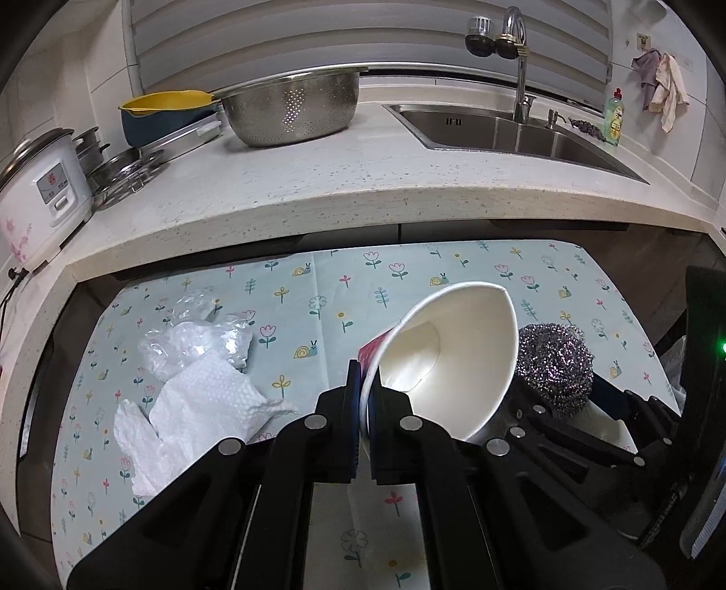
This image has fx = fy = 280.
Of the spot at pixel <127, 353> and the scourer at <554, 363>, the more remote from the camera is the spot at pixel <127, 353>.
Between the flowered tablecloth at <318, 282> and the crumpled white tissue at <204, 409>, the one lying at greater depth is the flowered tablecloth.
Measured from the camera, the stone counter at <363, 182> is 26.2 centimetres away.
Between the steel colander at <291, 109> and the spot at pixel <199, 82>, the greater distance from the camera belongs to the spot at pixel <199, 82>.
